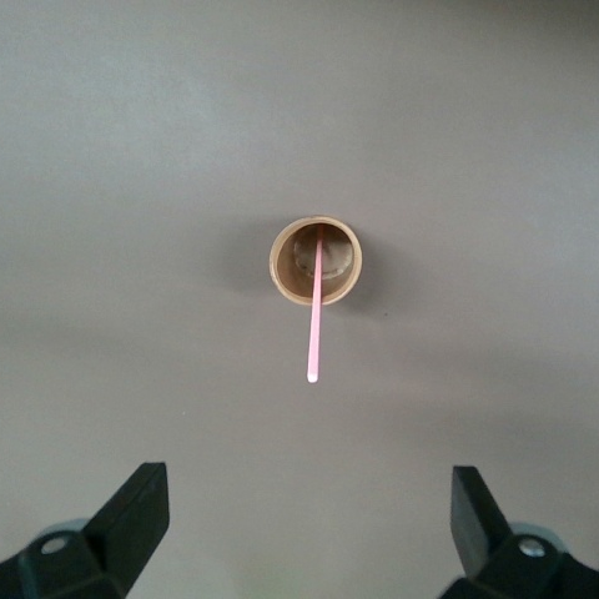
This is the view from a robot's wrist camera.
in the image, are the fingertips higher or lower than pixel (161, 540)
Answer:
In the image, the fingertips appear higher than pixel (161, 540).
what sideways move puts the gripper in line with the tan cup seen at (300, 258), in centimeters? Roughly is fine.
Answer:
4 centimeters left or so.
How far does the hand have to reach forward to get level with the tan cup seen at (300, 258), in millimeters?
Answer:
Estimated 390 millimeters.
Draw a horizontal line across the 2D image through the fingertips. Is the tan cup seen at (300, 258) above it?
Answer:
Yes.
